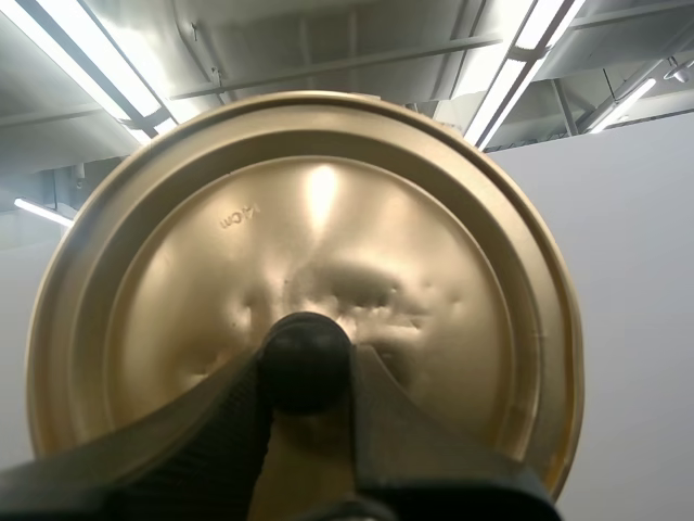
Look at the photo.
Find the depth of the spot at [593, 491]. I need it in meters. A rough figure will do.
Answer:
0.33m
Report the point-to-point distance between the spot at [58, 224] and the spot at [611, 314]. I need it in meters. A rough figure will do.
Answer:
3.72m
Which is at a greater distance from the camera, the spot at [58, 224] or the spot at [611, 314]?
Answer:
The spot at [58, 224]
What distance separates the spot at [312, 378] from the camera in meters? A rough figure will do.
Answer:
0.12m
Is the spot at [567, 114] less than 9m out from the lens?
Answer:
Yes
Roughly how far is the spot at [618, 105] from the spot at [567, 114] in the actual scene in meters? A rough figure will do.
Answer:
0.46m
